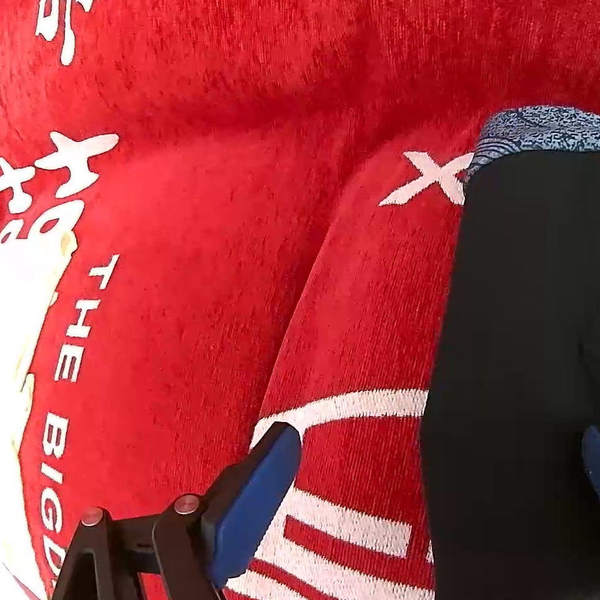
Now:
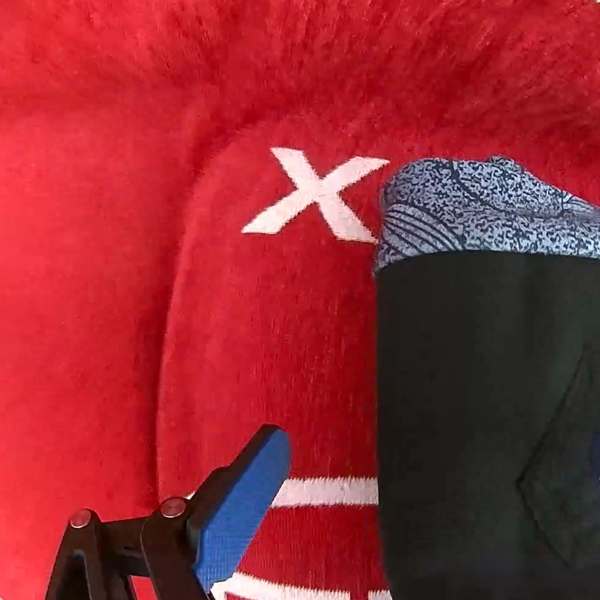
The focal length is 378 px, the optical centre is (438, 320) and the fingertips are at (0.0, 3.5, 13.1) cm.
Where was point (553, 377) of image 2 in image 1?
out of view
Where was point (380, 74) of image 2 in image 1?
[476, 87]
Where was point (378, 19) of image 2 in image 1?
[455, 36]
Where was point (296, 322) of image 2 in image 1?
[411, 264]
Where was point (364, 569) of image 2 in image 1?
[427, 501]
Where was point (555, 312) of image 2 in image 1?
out of view
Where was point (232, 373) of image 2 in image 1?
[349, 312]
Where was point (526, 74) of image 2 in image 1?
[580, 59]
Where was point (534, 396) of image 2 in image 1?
[587, 271]
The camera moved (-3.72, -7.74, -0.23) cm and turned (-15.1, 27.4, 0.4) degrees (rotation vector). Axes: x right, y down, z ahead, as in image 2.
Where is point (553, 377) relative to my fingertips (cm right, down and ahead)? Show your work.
Match in image 1: out of view, so can't triangulate
Depth by eye ~ 12.3 cm
Right of the camera ~ 3.9 cm
Down from the camera ~ 1.9 cm
From the fingertips = (right, down, depth) - fingertips = (3.9, 1.9, 12.3) - (0.0, 3.5, 13.1) = (3.9, -1.6, -0.8) cm
Between the fingers? maybe
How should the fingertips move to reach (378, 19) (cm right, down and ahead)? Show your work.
Match in image 1: (455, 36)
Lens distortion: too large to triangulate
Depth by eye ~ 11.5 cm
Right of the camera ~ -2.4 cm
Down from the camera ~ -12.1 cm
From the fingertips = (right, down, depth) - fingertips = (-2.4, -12.1, 11.5) - (0.0, 3.5, 13.1) = (-2.4, -15.6, -1.6) cm
Between the fingers? no
